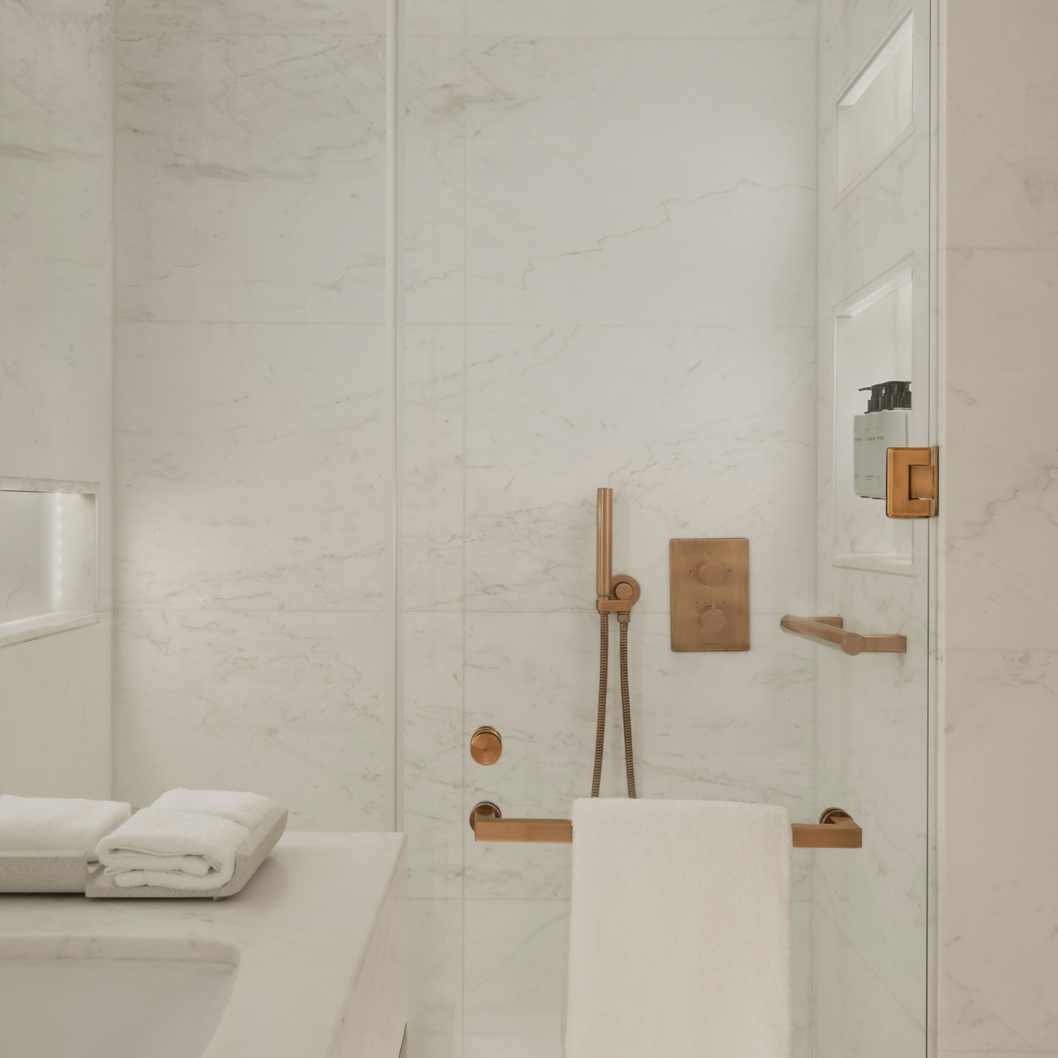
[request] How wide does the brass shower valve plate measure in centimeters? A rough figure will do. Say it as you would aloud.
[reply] Thirteen centimetres
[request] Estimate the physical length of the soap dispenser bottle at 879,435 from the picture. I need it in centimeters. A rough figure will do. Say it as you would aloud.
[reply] Twenty-one centimetres
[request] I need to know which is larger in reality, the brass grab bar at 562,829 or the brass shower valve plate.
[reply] The brass grab bar
